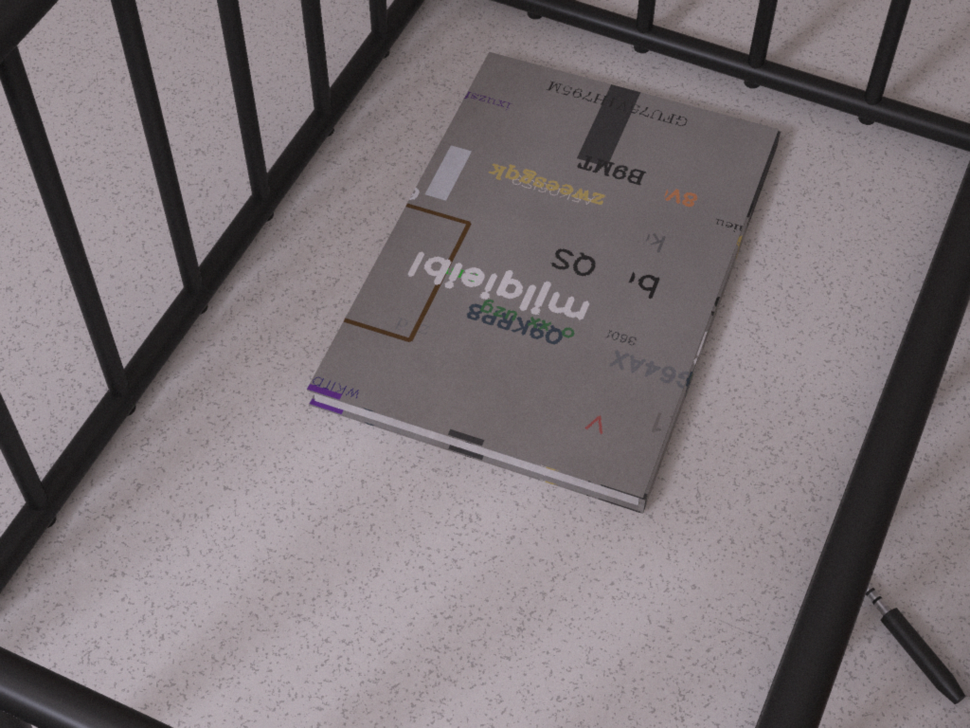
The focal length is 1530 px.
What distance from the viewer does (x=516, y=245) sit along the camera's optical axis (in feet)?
1.900

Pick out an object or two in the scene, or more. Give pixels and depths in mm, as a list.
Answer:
- book (552, 280): 570 mm

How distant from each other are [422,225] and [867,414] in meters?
0.179

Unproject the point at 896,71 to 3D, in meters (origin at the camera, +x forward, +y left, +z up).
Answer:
(0.648, -0.174, 0.124)

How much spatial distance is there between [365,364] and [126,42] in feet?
0.475

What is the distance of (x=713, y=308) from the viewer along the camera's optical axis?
563 millimetres

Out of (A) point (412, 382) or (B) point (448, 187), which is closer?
(A) point (412, 382)

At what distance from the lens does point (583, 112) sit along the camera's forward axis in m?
0.620

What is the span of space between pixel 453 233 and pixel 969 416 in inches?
7.90

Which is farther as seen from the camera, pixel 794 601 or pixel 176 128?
pixel 176 128

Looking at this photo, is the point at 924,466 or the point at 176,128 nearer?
the point at 924,466

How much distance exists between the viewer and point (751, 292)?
58.0 centimetres

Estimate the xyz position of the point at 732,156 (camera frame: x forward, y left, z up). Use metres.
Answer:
(0.606, -0.098, 0.082)

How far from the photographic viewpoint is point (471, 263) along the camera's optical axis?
574 mm

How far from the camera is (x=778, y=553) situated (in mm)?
515

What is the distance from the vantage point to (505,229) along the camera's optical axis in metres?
0.584

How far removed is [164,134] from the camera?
1.630ft

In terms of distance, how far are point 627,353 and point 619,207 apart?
0.227 ft
